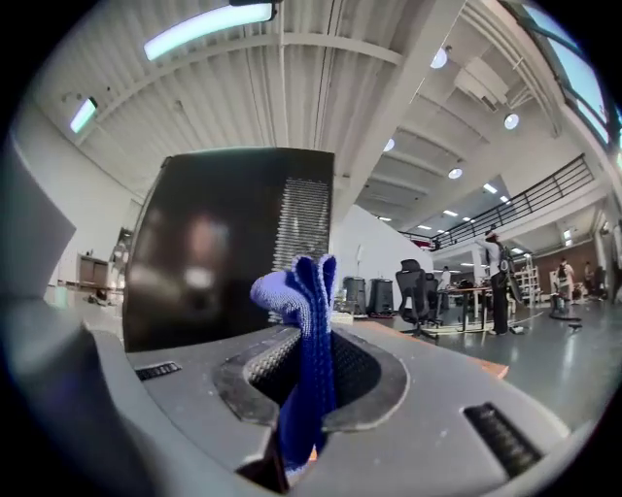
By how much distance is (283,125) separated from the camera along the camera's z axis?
5.161 feet

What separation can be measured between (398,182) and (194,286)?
602.1cm

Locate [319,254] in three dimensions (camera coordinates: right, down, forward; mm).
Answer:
(5, 5, 186)

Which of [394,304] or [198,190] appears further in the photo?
[394,304]

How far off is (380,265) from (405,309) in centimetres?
237.7

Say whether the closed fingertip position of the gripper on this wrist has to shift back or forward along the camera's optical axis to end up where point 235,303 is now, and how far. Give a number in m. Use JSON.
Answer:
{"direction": "forward", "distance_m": 0.057}

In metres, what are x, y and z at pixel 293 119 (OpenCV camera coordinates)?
(-0.273, -1.685, 1.499)

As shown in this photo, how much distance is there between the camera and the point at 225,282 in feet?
0.549

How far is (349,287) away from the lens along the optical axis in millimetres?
3535

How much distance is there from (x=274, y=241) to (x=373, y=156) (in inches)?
82.89

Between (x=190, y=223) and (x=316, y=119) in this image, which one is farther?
(x=316, y=119)

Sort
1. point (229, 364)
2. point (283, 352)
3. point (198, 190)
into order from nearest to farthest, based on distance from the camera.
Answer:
point (229, 364)
point (283, 352)
point (198, 190)

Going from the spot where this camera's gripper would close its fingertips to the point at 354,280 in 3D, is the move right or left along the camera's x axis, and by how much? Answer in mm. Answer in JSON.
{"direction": "right", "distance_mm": 993}

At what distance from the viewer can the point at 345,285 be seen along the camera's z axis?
3633 mm

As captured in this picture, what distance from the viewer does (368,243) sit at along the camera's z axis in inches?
165.14

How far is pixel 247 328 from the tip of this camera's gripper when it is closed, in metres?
0.100

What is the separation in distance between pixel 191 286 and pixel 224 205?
124 mm

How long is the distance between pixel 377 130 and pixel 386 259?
141.06 inches

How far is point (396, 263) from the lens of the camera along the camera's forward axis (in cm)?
422.3

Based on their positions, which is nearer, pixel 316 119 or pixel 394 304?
pixel 316 119

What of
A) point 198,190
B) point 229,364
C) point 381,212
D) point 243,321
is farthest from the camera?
point 381,212

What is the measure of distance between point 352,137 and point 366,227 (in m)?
2.965

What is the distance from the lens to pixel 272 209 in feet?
0.641

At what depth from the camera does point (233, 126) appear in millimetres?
1530

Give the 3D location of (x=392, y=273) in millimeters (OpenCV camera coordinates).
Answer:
(2312, 664, 4110)

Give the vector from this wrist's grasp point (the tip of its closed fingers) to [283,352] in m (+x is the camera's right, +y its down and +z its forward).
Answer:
(-0.012, 0.007, -0.031)

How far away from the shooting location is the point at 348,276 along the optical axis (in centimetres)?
383.3
